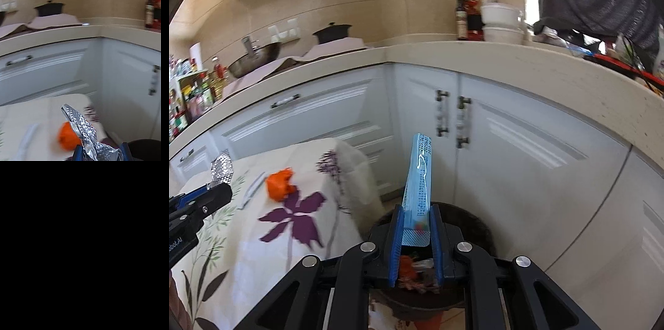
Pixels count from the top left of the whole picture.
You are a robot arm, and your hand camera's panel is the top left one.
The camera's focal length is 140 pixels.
Depth estimate for the point at <70, 97>, please. -> 40.8 cm
Given the point at <131, 109> and the point at <35, 151>, return the one farther from the camera. -> The point at <131, 109>
is the point at <56, 114> more distant from the lens than the point at <54, 8>
Return a boolean. -> False
What's the distance from my viewpoint to the point at <114, 49>? -> 67.3 cm
At what distance from the camera does the point at <156, 148> appear? -> 42.6 cm
